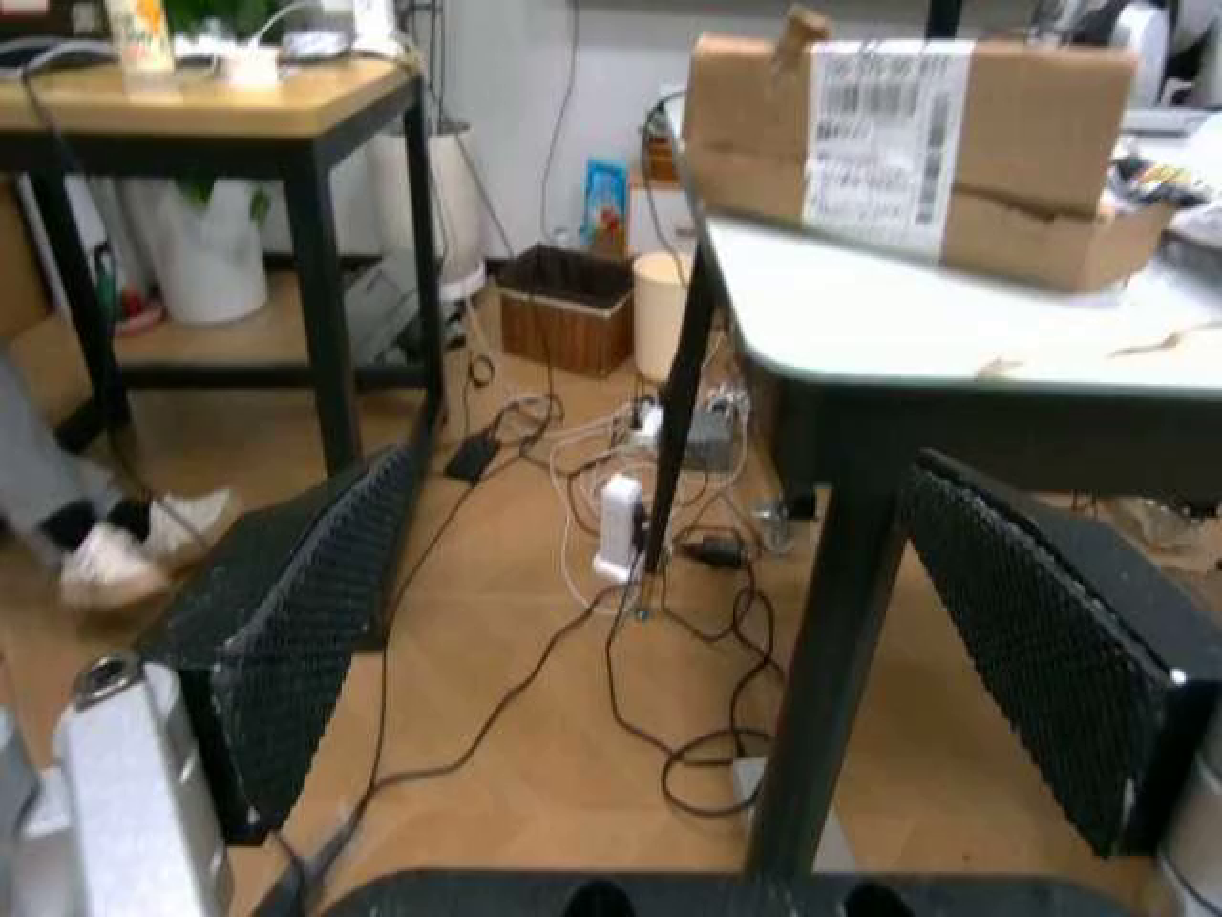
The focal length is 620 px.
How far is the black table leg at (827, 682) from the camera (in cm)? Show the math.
True size ≈ 4.3 cm
Edges: (789, 673), (861, 691)
Apparent size = √((861 - 789)² + (691 - 673)²) = 74 px
Depth = focal length · true size / apparent size = 620 · 4.3 / 74 = 36.0 cm
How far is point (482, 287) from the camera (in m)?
2.499
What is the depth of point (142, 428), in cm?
168.4
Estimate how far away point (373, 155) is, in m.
2.122
